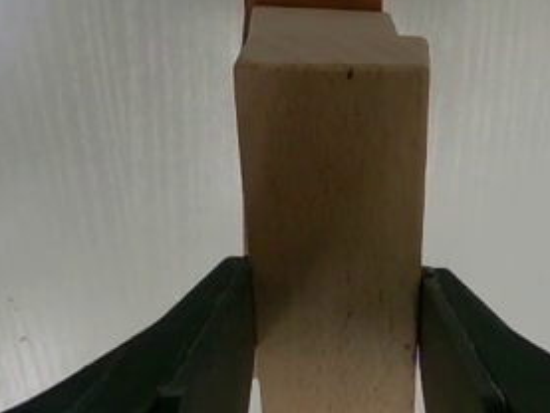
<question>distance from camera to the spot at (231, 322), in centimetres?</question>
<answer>11.9 centimetres</answer>
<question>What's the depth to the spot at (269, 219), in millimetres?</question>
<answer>131 millimetres</answer>
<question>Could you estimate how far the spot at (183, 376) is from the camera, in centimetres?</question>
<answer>9.1 centimetres</answer>
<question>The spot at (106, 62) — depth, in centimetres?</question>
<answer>24.9 centimetres</answer>
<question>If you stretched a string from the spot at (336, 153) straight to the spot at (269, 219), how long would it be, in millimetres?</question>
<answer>17 millimetres</answer>
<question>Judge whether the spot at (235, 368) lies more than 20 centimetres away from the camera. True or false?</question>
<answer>false</answer>
